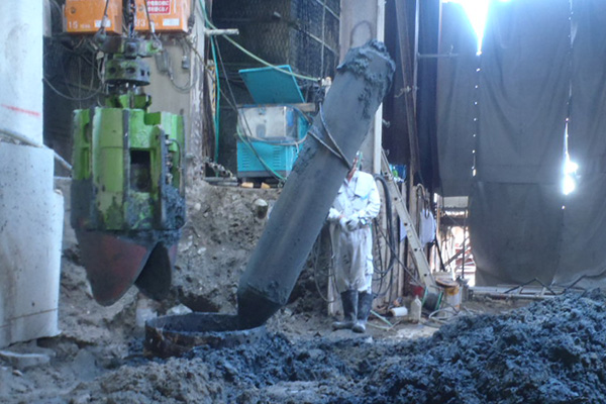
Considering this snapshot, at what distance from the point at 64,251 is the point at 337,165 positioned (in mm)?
2179

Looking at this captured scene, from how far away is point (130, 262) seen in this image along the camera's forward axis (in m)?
2.99

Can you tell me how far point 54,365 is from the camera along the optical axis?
4.04 meters

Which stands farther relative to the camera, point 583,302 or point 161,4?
point 161,4

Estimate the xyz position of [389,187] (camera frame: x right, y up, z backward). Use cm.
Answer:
(102, 17, -805)

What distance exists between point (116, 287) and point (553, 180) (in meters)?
7.65

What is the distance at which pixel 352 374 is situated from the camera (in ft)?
14.0

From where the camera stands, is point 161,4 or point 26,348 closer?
point 26,348

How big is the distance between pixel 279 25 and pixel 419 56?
2503 mm

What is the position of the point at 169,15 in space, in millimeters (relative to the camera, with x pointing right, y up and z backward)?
(-1323, 1842, -6750)

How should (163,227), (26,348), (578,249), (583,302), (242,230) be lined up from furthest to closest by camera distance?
(578,249), (242,230), (583,302), (26,348), (163,227)

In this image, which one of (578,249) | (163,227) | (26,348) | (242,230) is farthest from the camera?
(578,249)

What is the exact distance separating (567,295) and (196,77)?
413 cm

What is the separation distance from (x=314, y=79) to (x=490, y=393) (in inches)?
196

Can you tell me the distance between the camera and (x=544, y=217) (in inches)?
368

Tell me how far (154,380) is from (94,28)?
174 inches

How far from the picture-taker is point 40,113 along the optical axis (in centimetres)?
412

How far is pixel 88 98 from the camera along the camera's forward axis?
736 cm

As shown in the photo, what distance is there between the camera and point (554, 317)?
415 centimetres

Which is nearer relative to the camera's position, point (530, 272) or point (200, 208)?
point (200, 208)

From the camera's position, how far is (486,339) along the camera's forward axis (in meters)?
3.79

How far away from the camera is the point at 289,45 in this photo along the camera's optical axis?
8.70 metres

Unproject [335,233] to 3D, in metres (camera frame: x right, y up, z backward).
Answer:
(0.32, -0.31, -6.64)
